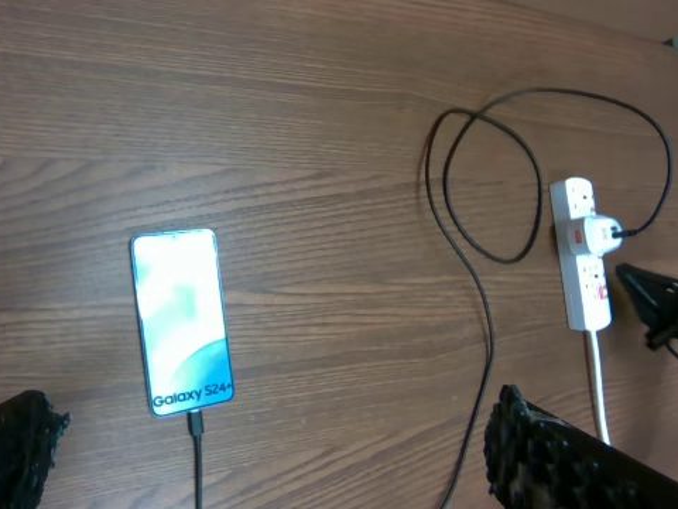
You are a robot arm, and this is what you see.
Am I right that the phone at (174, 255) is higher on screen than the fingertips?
yes

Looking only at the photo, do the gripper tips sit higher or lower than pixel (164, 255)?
lower

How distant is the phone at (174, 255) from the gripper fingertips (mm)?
approximately 328 millimetres

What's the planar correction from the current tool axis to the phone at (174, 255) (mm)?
left 92 millimetres, down 107 millimetres

